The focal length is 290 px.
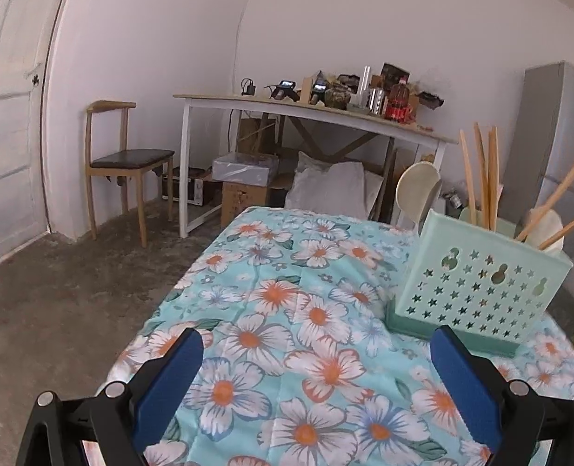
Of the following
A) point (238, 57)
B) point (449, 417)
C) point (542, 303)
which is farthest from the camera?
point (238, 57)

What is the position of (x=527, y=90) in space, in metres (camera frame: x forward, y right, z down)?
(1.473, 1.890, -1.226)

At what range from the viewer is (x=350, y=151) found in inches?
78.07

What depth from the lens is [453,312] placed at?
0.843ft

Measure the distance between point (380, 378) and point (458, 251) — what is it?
13.7 cm

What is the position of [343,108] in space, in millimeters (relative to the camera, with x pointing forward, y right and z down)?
(1285, 264, -614)

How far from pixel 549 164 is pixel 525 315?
1.88 meters

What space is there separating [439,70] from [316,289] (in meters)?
2.33

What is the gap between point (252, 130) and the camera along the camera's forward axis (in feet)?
6.10

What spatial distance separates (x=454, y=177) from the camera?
2.00 meters

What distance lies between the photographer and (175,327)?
0.777 feet

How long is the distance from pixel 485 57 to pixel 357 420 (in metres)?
2.66

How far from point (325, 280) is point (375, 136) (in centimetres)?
183.2

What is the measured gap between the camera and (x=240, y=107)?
1127 millimetres

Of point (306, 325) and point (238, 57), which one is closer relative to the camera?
point (306, 325)

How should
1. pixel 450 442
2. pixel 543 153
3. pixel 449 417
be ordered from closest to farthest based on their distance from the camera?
pixel 450 442 < pixel 449 417 < pixel 543 153

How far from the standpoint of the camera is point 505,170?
5.977ft

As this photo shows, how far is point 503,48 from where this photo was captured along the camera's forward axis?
1499 mm

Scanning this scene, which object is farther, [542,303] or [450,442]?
[542,303]

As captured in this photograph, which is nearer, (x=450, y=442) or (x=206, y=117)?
(x=450, y=442)

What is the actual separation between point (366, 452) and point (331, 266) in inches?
9.19

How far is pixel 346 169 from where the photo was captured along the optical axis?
1.61 metres

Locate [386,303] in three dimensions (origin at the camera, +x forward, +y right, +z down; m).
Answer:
(0.324, 0.120, 0.086)
